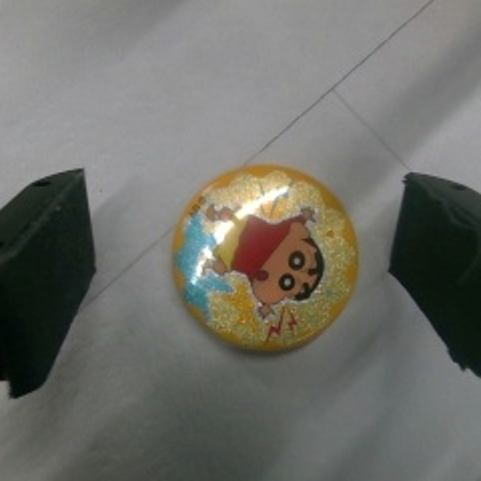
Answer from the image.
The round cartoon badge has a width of 1.7 inches.
